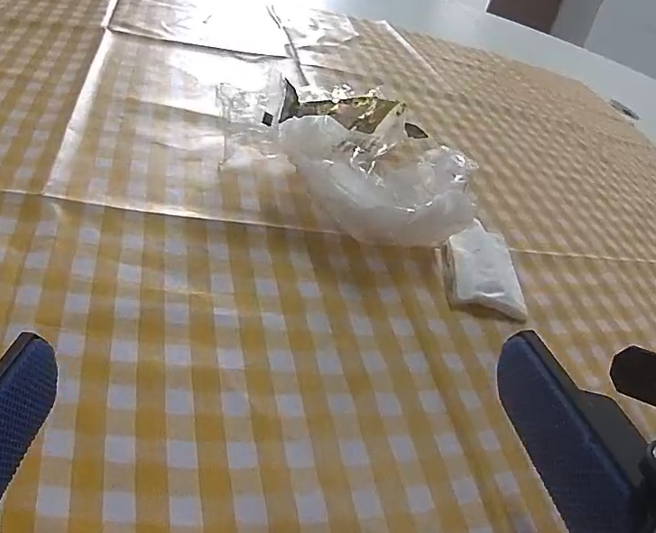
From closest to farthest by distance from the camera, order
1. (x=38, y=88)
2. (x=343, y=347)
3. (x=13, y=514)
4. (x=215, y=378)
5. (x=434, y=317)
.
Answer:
(x=13, y=514) → (x=215, y=378) → (x=343, y=347) → (x=434, y=317) → (x=38, y=88)

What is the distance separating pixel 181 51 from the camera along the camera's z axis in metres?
0.454

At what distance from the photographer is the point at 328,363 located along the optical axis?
0.770ft

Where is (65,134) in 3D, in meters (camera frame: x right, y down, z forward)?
(-0.158, -0.077, 0.301)

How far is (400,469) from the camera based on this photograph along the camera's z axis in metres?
0.203

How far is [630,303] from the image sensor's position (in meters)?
0.352

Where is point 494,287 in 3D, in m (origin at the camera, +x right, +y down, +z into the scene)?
(0.093, 0.013, 0.299)

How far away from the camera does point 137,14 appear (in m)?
0.497

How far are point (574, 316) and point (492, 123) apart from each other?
292 millimetres

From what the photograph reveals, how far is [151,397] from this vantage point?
0.193 meters

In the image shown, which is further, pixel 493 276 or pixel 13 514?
pixel 493 276

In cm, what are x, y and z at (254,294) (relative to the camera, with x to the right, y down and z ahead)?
(-3.3, 1.3, 25.4)

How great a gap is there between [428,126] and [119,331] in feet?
1.177

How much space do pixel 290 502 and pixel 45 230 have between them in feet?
0.541

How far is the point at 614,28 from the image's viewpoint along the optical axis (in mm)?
2215

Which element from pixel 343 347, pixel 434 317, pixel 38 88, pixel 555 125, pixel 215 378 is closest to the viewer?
pixel 215 378

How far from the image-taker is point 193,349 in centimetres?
21.7

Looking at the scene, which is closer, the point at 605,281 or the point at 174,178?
the point at 174,178

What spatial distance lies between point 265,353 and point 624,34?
107.70 inches

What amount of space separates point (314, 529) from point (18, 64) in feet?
1.232

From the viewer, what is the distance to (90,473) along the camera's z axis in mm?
161

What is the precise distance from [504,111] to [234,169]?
0.393 m

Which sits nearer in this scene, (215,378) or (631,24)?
(215,378)
